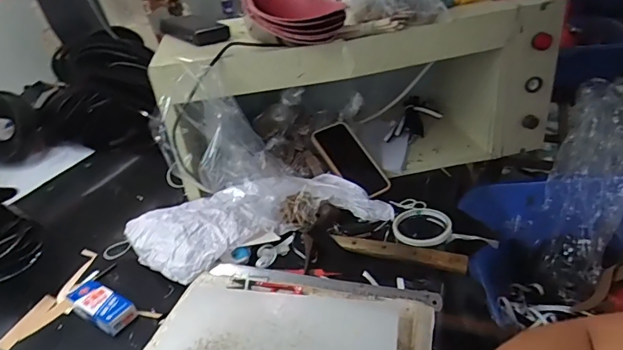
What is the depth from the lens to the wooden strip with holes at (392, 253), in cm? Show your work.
Edges: (334, 240), (468, 265)
True span parallel to the image plane ≈ 19.3 cm
Apparent span = sqrt((468 - 334)^2 + (265 - 240)^2) = 136 px
Focal length ≈ 440 px
Depth = focal length * true span / apparent span = 440 * 19.3 / 136 = 62.4 cm
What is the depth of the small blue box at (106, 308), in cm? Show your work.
Edges: (72, 290), (128, 324)
True span parallel to the image plane ≈ 9.0 cm
Apparent span = sqrt((128 - 72)^2 + (324 - 290)^2) = 66 px
Depth = focal length * true span / apparent span = 440 * 9.0 / 66 = 60.0 cm
